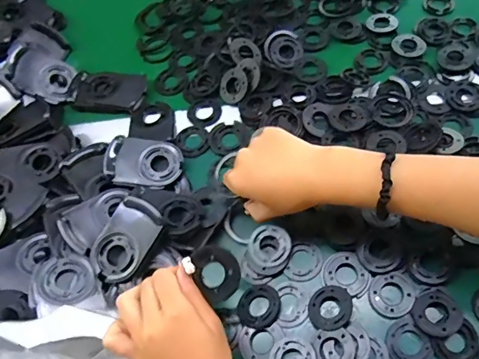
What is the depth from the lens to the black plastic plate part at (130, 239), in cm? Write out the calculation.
Edge pixels: (150, 204), (101, 278)
Actual size parallel to the image plane ≈ 9.0 cm
Size in the image = √((150 - 101)² + (278 - 204)²) = 89 px
Focal length ≈ 420 px
Depth = focal length × actual size / size in the image = 420 × 9.0 / 89 = 42.5 cm
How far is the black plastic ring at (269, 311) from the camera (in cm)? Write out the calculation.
Edge pixels: (258, 284), (258, 330)
Actual size parallel to the image plane ≈ 4.5 cm
Size in the image = 330 - 284 = 46 px
Depth = focal length × actual size / size in the image = 420 × 4.5 / 46 = 41.1 cm
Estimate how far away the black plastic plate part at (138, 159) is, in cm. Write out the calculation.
Edge pixels: (103, 159), (183, 166)
Actual size parallel to the image plane ≈ 9.2 cm
Size in the image = √((183 - 103)² + (166 - 159)²) = 80 px
Depth = focal length × actual size / size in the image = 420 × 9.2 / 80 = 48.3 cm
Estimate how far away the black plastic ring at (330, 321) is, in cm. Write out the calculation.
Edge pixels: (330, 285), (330, 330)
Actual size parallel to the image plane ≈ 4.4 cm
Size in the image = 330 - 285 = 45 px
Depth = focal length × actual size / size in the image = 420 × 4.4 / 45 = 41.1 cm
